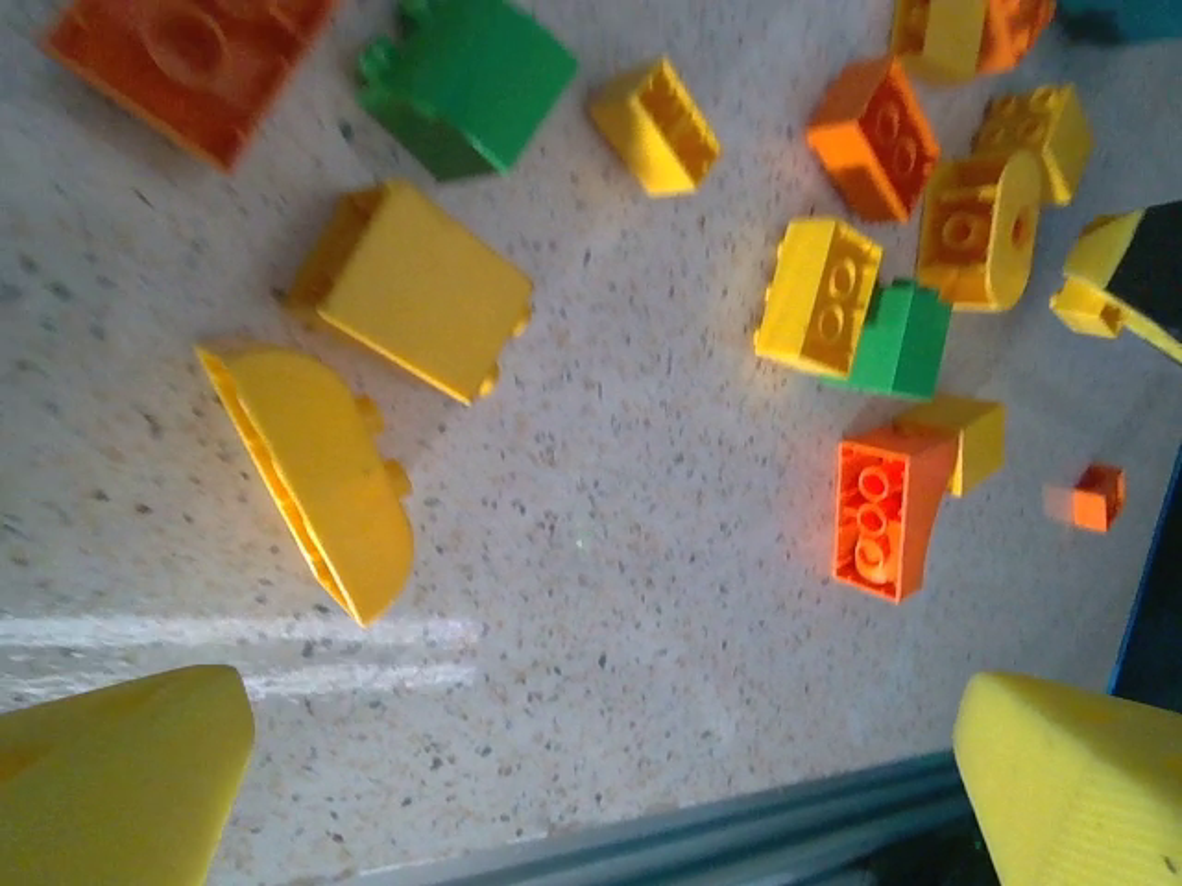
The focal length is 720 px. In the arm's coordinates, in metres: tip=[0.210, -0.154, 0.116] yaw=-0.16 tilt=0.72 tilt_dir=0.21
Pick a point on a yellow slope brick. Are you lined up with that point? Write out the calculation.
Yellow slope brick: at (314, 480)
Going straight down, the gripper lands at: (374, 539)
Gap right in the picture ~ -0.012 m
Gap up in the picture ~ 0.015 m
Picture right, in the arm's axes = (cos(yaw), sin(yaw)) = (cos(-0.16), sin(-0.16)) = (0.987, -0.159)
Picture up, in the arm's axes = (-sin(yaw), cos(yaw)) = (0.159, 0.987)
Move = gap right * picture right + gap up * picture up = -0.012 * (0.987, -0.159) + 0.015 * (0.159, 0.987) = (-0.009, 0.017) m
Goal = tip + move = (0.210, -0.154) + (-0.009, 0.017) = (0.201, -0.137) m
Distance to move = sqrt((-0.009)**2 + 0.017**2) = 0.019 m
Lined up (within 0.02 m)? 0.019 < 0.02, so yes
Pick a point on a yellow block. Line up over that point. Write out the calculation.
Yellow block: at (416, 287)
Going straight down, the gripper lands at: (374, 539)
Gap right in the picture ~ 0.012 m
Gap up in the picture ~ 0.053 m
Picture right, in the arm's axes = (cos(yaw), sin(yaw)) = (cos(-0.16), sin(-0.16)) = (0.987, -0.159)
Picture up, in the arm's axes = (-sin(yaw), cos(yaw)) = (0.159, 0.987)
Move = gap right * picture right + gap up * picture up = 0.012 * (0.987, -0.159) + 0.053 * (0.159, 0.987) = (0.020, 0.050) m
Goal = tip + move = (0.210, -0.154) + (0.020, 0.050) = (0.230, -0.104) m
Distance to move = sqrt(0.020**2 + 0.050**2) = 0.054 m
Already lined up (within 0.02 m)? 0.054 >= 0.02, so no
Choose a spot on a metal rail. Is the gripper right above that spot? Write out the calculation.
Metal rail: at (739, 822)
Going straight down, the gripper lands at: (374, 539)
Gap right in the picture ~ 0.164 m
Gap up in the picture ~ -0.179 m
Picture right, in the arm's axes = (cos(yaw), sin(yaw)) = (cos(-0.16), sin(-0.16)) = (0.987, -0.159)
Picture up, in the arm's axes = (-sin(yaw), cos(yaw)) = (0.159, 0.987)
Move = gap right * picture right + gap up * picture up = 0.164 * (0.987, -0.159) + (-0.179) * (0.159, 0.987) = (0.133, -0.203) m
Goal = tip + move = (0.210, -0.154) + (0.133, -0.203) = (0.343, -0.357) m
Distance to move = sqrt(0.133**2 + (-0.203)**2) = 0.243 m
Lined up (within 0.02 m)? 0.243 >= 0.02, so no
